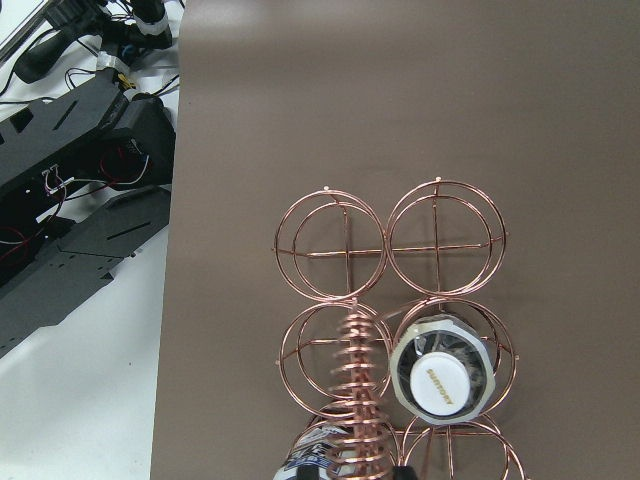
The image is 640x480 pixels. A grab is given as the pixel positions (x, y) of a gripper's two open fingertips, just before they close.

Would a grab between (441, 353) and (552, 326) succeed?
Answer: No

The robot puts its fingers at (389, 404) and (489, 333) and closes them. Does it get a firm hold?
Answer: Yes

